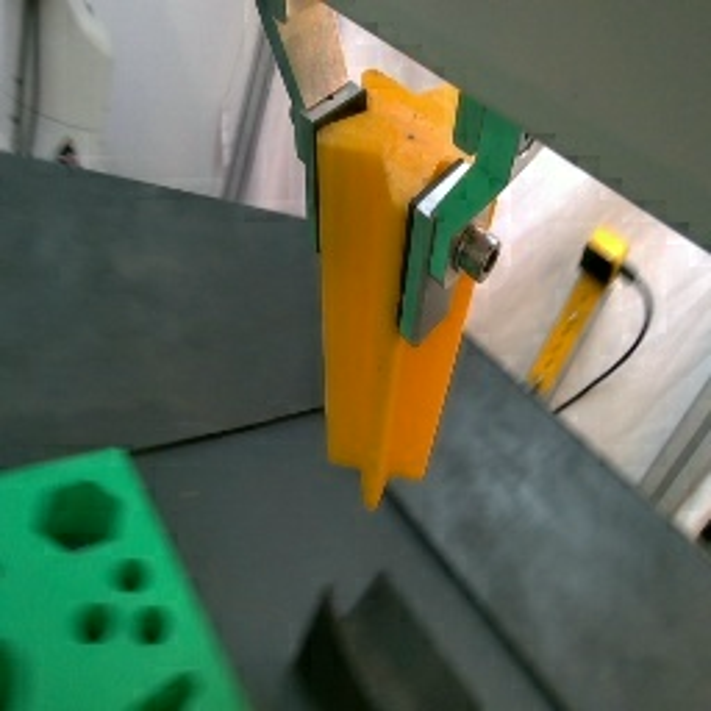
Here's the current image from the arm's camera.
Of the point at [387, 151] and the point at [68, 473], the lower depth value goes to the point at [387, 151].
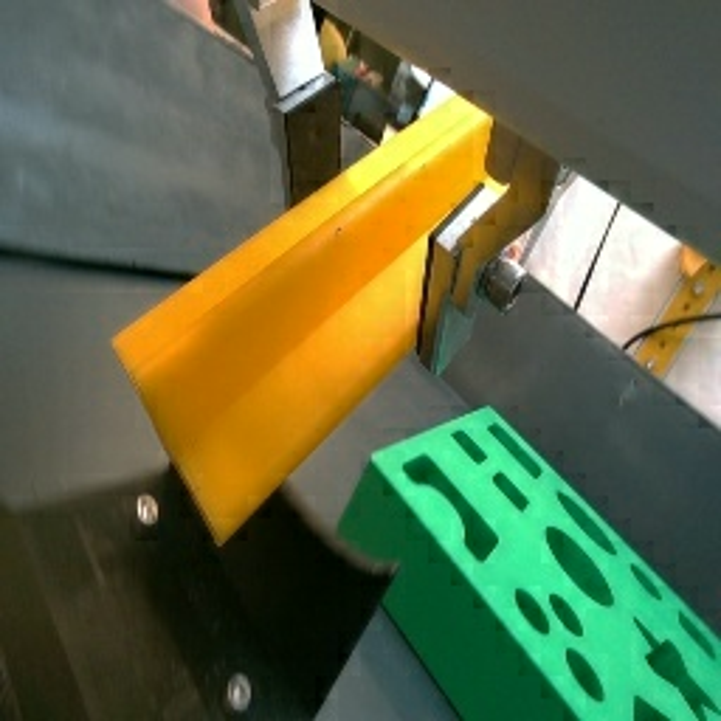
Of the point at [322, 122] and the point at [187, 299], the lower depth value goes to the point at [187, 299].
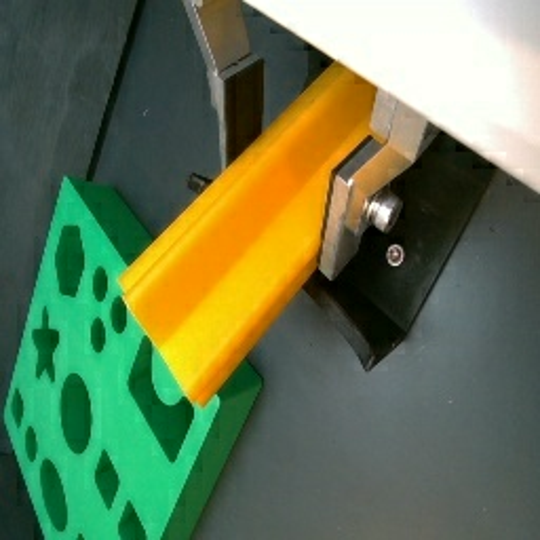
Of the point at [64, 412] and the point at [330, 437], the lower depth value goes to the point at [330, 437].
